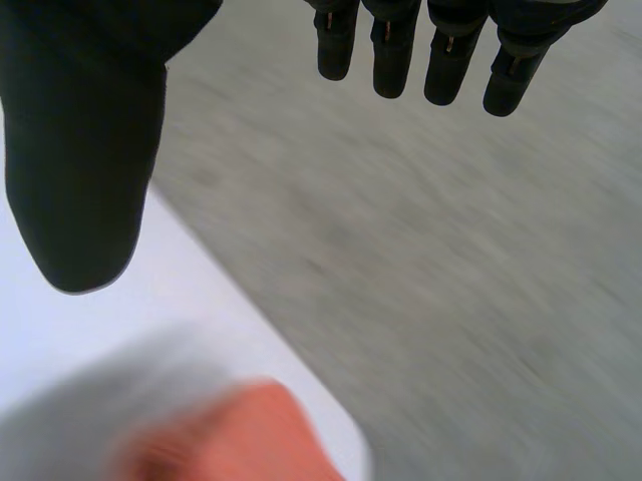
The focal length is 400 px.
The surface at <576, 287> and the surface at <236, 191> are 485mm apart.
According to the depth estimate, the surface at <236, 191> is 573mm from the camera.
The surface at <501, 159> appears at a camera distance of 522mm.
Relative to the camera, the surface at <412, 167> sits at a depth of 537mm.
